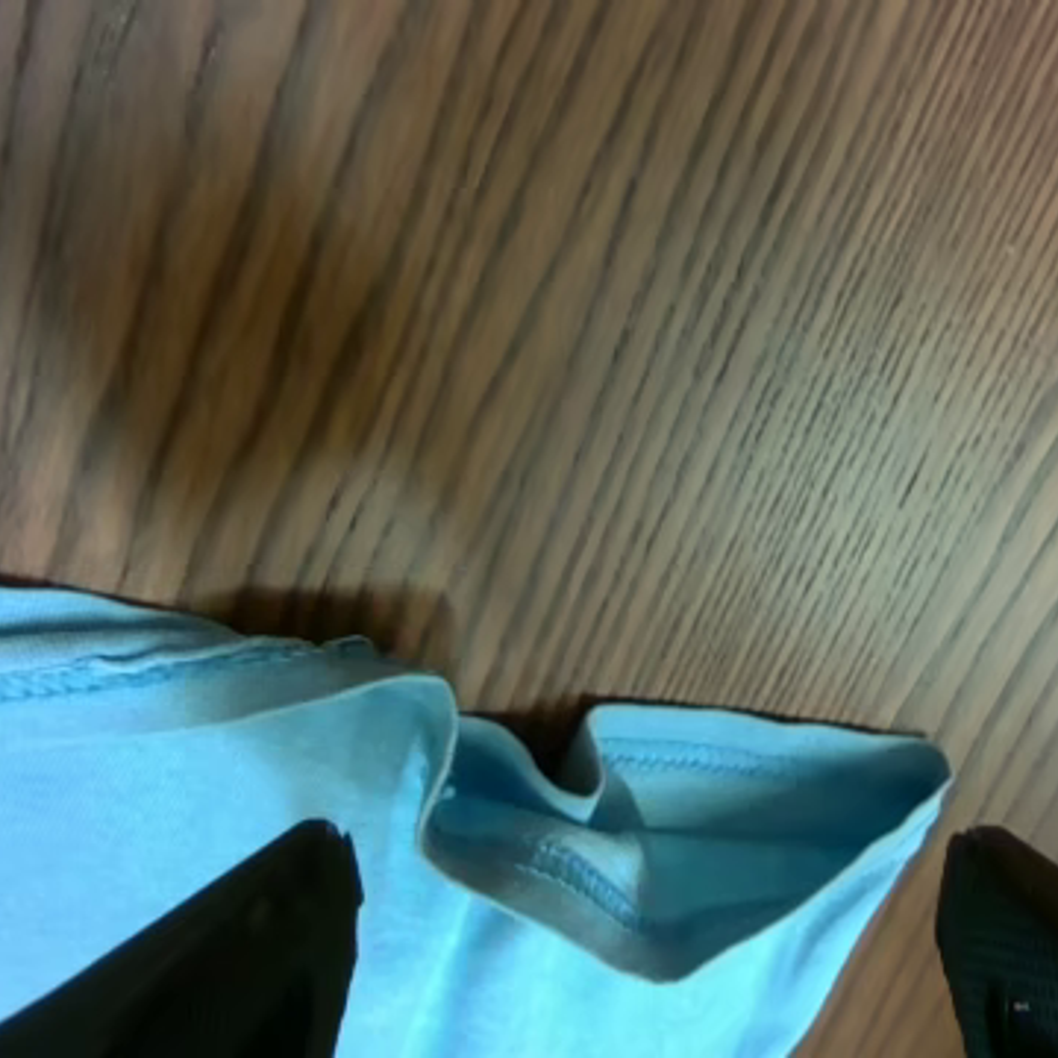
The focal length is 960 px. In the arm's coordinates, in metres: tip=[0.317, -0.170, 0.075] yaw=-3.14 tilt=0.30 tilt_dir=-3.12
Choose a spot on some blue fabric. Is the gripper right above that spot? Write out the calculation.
Blue fabric: at (13, 759)
Going straight down, the gripper lands at: (511, 543)
Error right in the image ~ -0.082 m
Error up in the image ~ -0.027 m
Image right, in the arm's axes = (cos(yaw), sin(yaw)) = (cos(-3.14), sin(-3.14)) = (-1.000, -0.002)
Image up, in the arm's axes = (-sin(yaw), cos(yaw)) = (0.002, -1.000)
Move = error right * image right + error up * image up = -0.082 * (-1.000, -0.002) + (-0.027) * (0.002, -1.000) = (0.082, 0.027) m
Goal = tip + move = (0.317, -0.170) + (0.082, 0.027) = (0.399, -0.143) m
Distance to move = sqrt(0.082**2 + 0.027**2) = 0.086 m
Lined up (within 0.02 m)? 0.086 >= 0.02, so no
